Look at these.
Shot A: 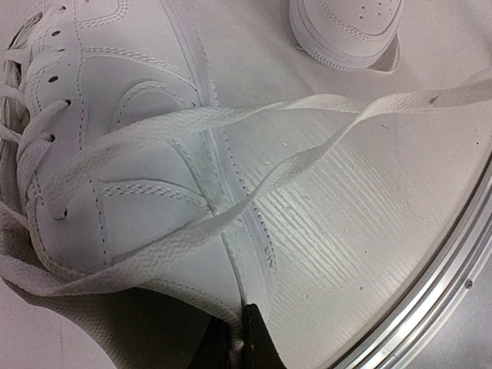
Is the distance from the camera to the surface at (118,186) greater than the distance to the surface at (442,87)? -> No
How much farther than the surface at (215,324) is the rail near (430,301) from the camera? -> Roughly 5.2 inches
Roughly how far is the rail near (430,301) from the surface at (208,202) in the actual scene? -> Roughly 10.7 inches
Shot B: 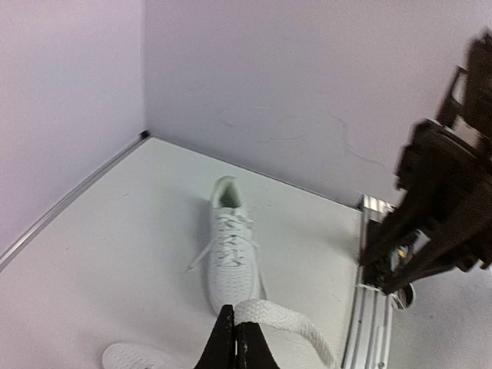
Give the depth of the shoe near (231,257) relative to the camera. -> Roughly 17.6 inches
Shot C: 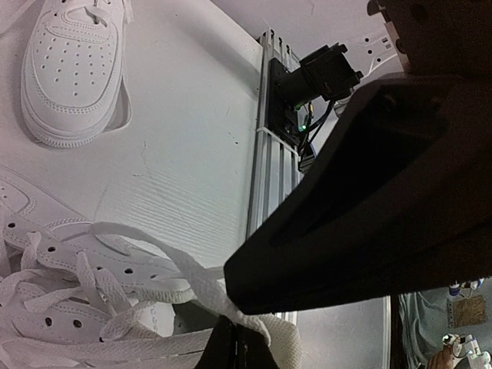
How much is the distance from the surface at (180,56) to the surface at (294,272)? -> Roughly 13.6 inches
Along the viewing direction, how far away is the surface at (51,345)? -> Roughly 2.9 inches
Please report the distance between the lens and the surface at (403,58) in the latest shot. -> Roughly 2.8 inches
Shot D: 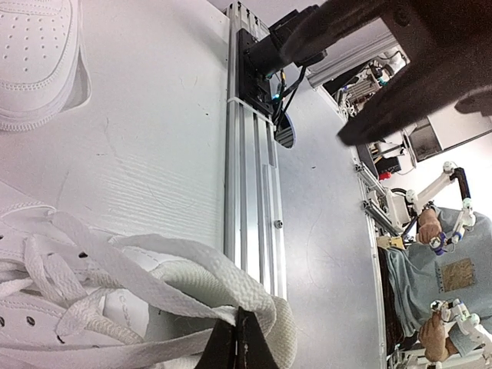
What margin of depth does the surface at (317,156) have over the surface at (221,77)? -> Roughly 5.6 inches
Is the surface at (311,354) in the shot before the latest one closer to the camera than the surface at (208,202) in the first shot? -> No
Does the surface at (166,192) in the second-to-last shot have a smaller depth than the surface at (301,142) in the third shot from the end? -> Yes
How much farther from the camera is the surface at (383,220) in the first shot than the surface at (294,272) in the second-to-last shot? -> 6.0 inches
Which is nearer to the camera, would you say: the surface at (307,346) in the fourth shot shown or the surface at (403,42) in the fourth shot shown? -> The surface at (403,42) in the fourth shot shown
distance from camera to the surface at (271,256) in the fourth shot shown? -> Roughly 12.0 inches
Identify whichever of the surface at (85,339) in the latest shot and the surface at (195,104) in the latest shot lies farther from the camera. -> The surface at (195,104) in the latest shot
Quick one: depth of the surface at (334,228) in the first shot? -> Roughly 7.7 inches
